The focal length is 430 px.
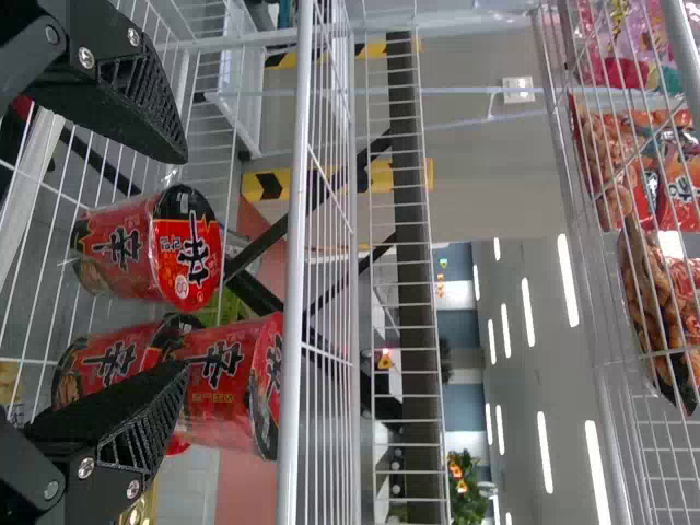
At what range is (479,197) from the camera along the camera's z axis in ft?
5.916

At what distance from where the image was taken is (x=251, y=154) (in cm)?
178.3

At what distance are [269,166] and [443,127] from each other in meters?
0.711

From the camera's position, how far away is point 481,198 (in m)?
1.813

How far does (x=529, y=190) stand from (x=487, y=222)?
13.39 inches

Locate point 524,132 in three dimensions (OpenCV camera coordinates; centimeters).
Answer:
(64.6, -48.6, 163.7)

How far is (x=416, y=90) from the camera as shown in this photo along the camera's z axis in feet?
1.988

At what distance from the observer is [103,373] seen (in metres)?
0.401

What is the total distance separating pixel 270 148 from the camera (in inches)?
70.60

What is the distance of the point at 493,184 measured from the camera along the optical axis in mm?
1695

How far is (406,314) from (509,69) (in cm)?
157.6

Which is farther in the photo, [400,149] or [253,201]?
[253,201]

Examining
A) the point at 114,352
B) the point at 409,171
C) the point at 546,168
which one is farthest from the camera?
the point at 546,168

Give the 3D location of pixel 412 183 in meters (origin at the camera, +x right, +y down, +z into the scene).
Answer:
(0.076, -0.101, 0.566)

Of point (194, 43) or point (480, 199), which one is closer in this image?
point (194, 43)

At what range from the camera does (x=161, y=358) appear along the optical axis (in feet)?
1.305

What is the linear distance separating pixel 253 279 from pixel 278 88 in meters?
1.405
